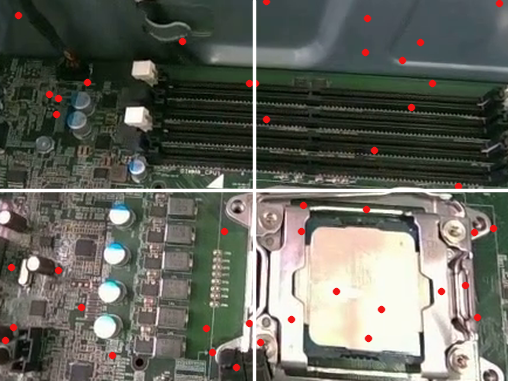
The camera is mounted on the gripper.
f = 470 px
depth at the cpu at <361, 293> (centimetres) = 17.0
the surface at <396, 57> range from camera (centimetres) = 19.5
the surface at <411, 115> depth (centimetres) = 19.7
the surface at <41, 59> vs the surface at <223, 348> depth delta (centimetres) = 3.0
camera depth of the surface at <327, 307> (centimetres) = 16.9
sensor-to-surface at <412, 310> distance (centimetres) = 17.0
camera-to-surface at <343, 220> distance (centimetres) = 18.3
